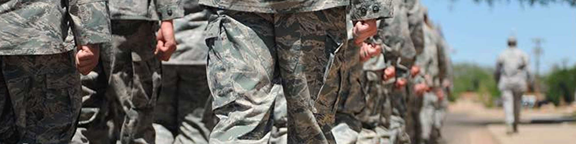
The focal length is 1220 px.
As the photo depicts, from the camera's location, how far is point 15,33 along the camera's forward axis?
199 inches

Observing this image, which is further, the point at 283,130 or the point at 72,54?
the point at 283,130

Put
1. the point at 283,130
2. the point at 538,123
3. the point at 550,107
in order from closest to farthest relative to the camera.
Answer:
the point at 283,130
the point at 538,123
the point at 550,107

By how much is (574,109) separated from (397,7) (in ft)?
88.9

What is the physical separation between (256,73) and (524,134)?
13936mm

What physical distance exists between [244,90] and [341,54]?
61cm

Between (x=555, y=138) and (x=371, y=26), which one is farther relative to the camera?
(x=555, y=138)

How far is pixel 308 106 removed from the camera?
510 cm

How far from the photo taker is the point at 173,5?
6.27 metres

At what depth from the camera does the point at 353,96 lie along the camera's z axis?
6711mm

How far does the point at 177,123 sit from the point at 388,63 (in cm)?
160

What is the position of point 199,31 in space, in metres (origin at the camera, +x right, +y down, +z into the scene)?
(-0.51, -0.23, 7.07)

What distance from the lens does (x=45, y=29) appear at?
5.11 metres

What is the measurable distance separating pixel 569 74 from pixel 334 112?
116ft

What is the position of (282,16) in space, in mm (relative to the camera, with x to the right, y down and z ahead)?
(-24, -222, 4906)

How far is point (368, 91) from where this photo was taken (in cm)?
765

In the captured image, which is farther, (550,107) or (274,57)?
(550,107)

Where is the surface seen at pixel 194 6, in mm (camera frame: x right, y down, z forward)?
(-546, -383, 7109)

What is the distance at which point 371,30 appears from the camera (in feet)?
17.2

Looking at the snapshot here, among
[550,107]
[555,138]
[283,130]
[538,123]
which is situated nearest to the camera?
[283,130]

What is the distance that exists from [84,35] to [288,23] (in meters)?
0.92

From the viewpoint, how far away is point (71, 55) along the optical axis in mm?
5273

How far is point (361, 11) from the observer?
16.8ft
